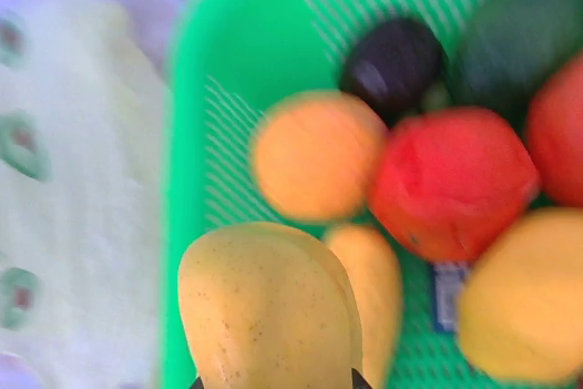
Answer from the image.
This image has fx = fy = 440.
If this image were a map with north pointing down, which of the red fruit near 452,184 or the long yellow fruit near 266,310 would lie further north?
The long yellow fruit
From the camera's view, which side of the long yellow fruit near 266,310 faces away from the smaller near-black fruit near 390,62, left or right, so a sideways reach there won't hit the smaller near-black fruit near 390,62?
Left
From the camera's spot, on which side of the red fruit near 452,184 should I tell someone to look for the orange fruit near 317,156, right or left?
Left
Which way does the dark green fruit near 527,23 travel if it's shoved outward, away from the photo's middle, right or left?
Right
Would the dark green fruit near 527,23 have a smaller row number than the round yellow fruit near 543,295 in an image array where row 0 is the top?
Yes
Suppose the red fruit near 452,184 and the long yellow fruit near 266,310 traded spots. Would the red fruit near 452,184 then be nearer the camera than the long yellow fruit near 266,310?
Yes
